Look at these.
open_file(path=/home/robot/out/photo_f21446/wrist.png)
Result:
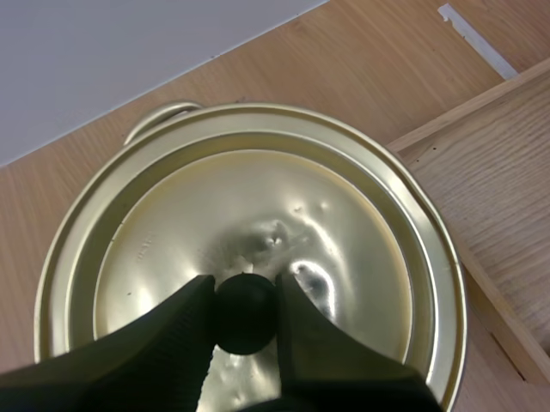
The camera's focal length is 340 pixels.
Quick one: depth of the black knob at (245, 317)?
It's 116mm away.
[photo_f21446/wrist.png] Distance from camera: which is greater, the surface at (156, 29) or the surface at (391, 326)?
That's the surface at (156, 29).
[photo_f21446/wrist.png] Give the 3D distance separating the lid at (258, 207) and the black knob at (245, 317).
About 49mm, straight-line.
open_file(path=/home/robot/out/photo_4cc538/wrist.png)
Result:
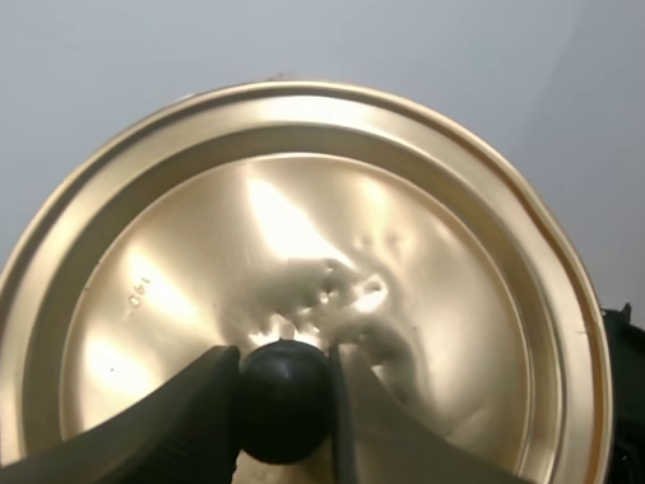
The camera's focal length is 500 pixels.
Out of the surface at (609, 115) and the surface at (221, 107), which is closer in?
The surface at (221, 107) is closest.
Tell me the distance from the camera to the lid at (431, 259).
Its depth is about 145mm.
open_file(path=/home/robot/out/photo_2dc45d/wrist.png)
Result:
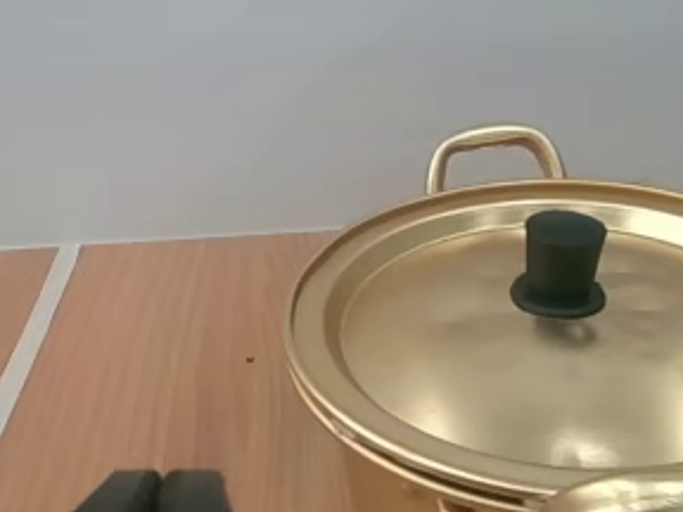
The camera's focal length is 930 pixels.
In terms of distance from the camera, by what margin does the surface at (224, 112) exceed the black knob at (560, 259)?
My estimate is 200mm.
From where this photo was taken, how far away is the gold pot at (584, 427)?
I'd say 239mm.
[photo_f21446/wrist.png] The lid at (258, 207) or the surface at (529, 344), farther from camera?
It would be the surface at (529, 344).
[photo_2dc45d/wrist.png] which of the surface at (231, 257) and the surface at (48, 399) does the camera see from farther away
The surface at (231, 257) is further away.
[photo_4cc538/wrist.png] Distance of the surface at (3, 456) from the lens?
That's 135mm.
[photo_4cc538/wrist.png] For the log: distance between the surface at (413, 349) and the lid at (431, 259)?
About 27mm apart.
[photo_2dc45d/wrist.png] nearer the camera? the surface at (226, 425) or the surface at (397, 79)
The surface at (226, 425) is nearer.
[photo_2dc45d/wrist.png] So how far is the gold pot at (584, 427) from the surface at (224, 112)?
Somewhere around 284mm.
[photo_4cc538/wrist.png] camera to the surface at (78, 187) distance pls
Roughly 143mm from the viewpoint.
